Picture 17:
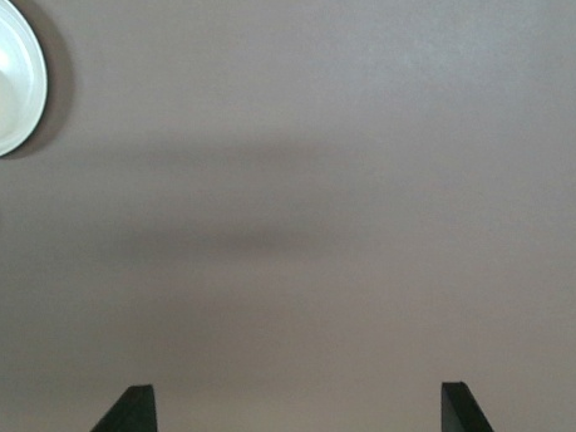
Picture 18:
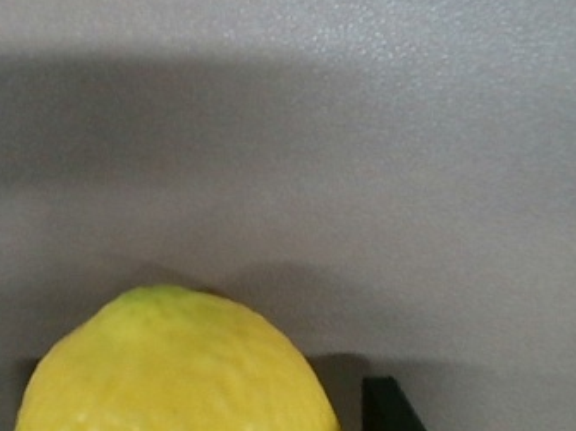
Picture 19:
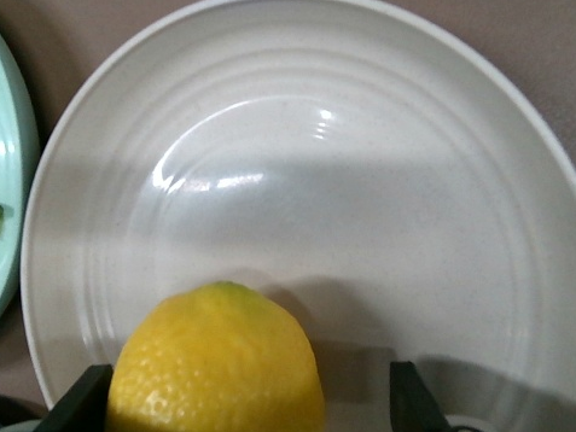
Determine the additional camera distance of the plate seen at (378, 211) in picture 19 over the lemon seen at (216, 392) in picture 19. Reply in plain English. The plate seen at (378, 211) in picture 19 sits deeper in the scene than the lemon seen at (216, 392) in picture 19, by 0.035m.
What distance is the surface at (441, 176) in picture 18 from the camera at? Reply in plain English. The z-distance from the camera to the surface at (441, 176) in picture 18 is 0.155m.
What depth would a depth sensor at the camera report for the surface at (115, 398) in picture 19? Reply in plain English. In camera coordinates, the surface at (115, 398) in picture 19 has a depth of 0.127m.
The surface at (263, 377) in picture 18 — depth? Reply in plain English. In camera coordinates, the surface at (263, 377) in picture 18 has a depth of 0.122m.
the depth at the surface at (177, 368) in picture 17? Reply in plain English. The surface at (177, 368) in picture 17 appears at a camera distance of 0.658m.
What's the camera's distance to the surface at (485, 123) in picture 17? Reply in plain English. Seen from the camera, the surface at (485, 123) in picture 17 lies at a depth of 0.529m.
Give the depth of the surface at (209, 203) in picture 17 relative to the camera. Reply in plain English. The distance between the lens and the surface at (209, 203) in picture 17 is 0.592m.
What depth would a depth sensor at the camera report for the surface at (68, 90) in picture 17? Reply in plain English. Relative to the camera, the surface at (68, 90) in picture 17 sits at a depth of 0.574m.
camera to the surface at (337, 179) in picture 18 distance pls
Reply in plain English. The surface at (337, 179) in picture 18 has a depth from the camera of 0.153m.
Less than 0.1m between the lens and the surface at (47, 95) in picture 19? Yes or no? no
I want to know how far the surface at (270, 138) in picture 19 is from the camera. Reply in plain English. From where the picture was taken, the surface at (270, 138) in picture 19 is about 0.166m away.
